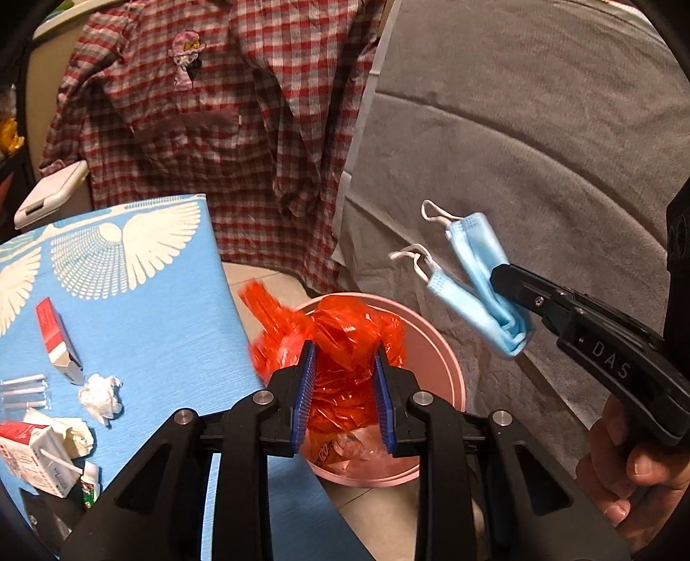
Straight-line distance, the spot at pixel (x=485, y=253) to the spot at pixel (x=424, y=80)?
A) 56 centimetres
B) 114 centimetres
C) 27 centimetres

C

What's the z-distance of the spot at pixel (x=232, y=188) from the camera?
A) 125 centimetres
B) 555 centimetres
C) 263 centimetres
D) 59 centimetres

D

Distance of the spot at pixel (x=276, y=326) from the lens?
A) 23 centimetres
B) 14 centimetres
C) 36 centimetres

B

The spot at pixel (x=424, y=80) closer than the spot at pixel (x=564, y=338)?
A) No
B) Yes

A

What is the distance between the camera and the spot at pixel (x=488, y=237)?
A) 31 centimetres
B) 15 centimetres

B

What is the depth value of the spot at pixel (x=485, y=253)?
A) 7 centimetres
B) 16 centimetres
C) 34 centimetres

B

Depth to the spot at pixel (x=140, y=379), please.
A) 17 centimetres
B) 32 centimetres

A

